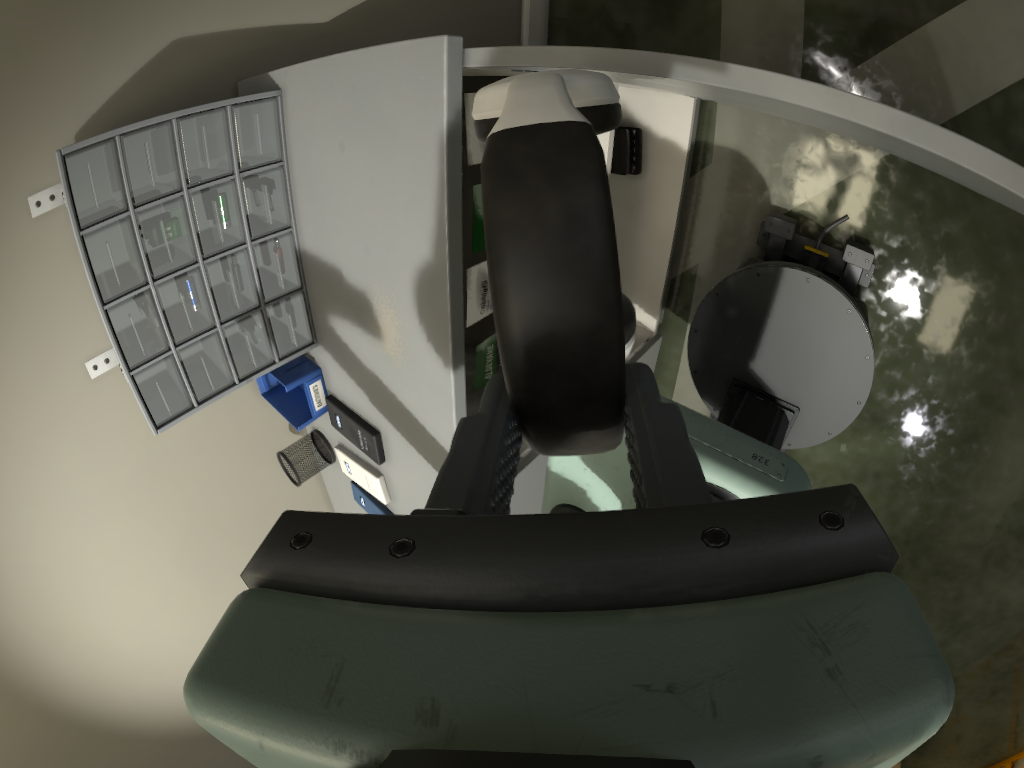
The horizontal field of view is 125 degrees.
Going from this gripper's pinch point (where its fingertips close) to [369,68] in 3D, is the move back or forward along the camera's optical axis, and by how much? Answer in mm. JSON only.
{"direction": "forward", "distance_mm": 207}

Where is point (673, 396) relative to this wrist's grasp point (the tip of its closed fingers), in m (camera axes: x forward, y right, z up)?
(1.174, 0.460, -0.034)

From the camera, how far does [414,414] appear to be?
0.603 metres

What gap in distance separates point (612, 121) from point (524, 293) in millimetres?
124

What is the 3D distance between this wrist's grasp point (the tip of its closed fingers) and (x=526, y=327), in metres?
0.049

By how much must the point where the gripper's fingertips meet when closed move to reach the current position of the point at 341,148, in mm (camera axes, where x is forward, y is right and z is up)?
(288, -210, 265)

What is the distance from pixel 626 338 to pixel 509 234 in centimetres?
14.7

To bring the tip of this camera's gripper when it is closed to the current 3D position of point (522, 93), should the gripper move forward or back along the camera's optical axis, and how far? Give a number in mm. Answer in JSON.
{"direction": "back", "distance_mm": 36}

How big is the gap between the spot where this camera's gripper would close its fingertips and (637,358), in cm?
97.5

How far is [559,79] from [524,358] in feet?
0.308

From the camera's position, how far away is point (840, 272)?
860 mm

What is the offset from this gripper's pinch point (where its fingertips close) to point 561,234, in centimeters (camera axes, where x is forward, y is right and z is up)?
(-5.0, -0.8, 4.0)

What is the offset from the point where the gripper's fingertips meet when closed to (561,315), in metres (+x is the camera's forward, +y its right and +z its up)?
(-0.045, -0.008, 0.020)

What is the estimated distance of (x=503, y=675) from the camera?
0.162 feet

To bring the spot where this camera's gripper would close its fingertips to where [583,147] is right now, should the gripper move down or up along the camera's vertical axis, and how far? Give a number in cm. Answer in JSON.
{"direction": "up", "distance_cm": 6.6}

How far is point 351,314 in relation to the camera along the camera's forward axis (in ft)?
1.945

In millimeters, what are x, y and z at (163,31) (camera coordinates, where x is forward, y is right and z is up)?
(408, -511, 517)

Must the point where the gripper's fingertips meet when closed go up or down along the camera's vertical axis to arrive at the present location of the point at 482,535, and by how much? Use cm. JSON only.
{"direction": "down", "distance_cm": 2.2}

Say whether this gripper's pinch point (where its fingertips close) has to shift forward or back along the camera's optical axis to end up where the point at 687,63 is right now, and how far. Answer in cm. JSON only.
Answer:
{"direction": "forward", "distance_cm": 7.4}

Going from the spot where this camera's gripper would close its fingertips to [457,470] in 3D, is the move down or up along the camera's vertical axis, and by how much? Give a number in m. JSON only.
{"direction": "down", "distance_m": 0.018}
